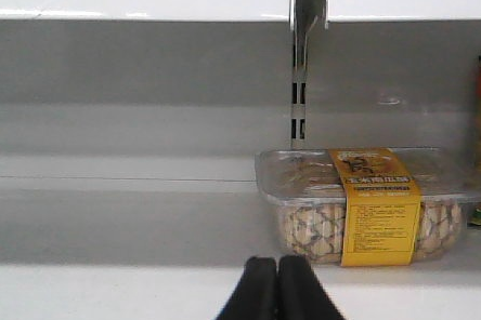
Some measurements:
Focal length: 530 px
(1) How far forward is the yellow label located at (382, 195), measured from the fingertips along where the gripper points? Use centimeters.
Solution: ~36.7 centimeters
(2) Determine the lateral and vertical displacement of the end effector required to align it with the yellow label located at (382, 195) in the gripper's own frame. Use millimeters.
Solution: right by 108 millimeters, down by 143 millimeters
